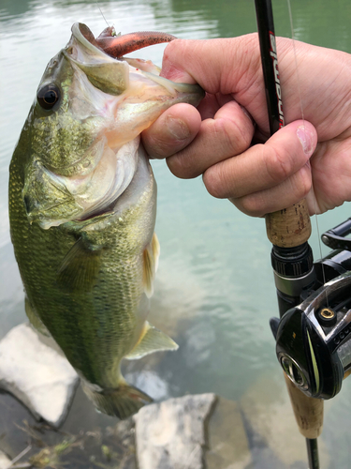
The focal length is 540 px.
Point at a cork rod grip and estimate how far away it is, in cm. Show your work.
Position in the image: (292, 236)
Edges: (286, 208), (309, 437)
Size in pixels = √((309 - 286)² + (437 - 208)²) = 230 px
Real size ≈ 15.5 cm
Depth = focal length × real size / size in pixels = 540 × 15.5 / 230 = 36.4 cm
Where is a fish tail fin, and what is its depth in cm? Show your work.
Position in the image: (118, 399)
Edges: (85, 393), (151, 401)
Size in pixels = √((151 - 85)² + (401 - 393)²) = 66 px
Real size ≈ 6.0 cm
Depth = focal length × real size / size in pixels = 540 × 6.0 / 66 = 49.1 cm
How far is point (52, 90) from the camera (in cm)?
32.3
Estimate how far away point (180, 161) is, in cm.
36.2
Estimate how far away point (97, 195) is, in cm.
33.9
